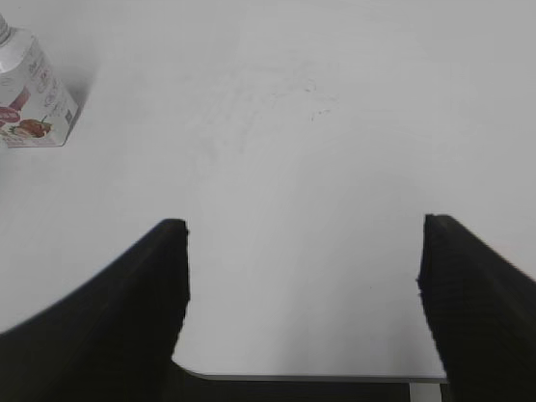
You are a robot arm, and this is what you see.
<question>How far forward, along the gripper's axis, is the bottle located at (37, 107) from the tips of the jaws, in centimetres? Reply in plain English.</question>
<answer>Ignoring sideways offset, the bottle located at (37, 107) is ahead of the fingertips along the gripper's pointing direction by 29.8 cm.</answer>
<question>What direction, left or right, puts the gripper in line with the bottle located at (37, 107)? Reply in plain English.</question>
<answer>Compared with the jaws, the bottle located at (37, 107) is off to the left.</answer>
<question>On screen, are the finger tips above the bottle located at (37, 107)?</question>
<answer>No.</answer>
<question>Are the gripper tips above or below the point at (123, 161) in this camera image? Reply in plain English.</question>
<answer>In the camera image, the gripper tips are below the point at (123, 161).</answer>
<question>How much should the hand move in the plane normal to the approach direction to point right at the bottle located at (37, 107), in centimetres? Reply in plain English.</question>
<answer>To line the gripper up with the bottle located at (37, 107) in its own frame, it should move 22.7 cm left and 6.1 cm down.</answer>
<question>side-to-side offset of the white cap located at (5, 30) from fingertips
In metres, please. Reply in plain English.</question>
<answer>Relative to the jaws, the side-to-side position of the white cap located at (5, 30) is 0.232 m left.</answer>
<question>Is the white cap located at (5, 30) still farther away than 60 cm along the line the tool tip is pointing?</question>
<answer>No</answer>
